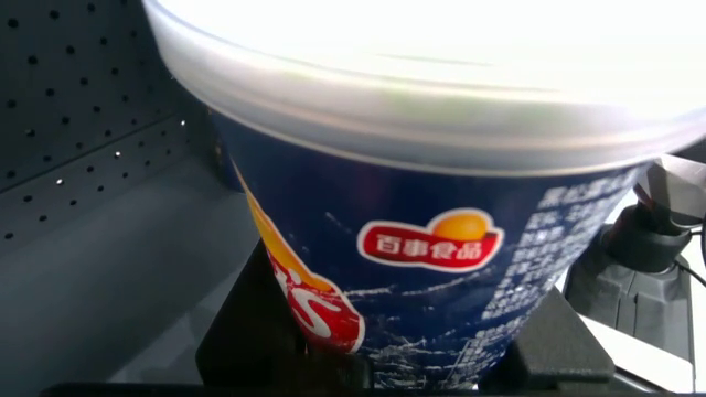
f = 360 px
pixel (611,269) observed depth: 20 inches
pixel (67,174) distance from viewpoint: 12 inches
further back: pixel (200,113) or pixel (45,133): pixel (200,113)
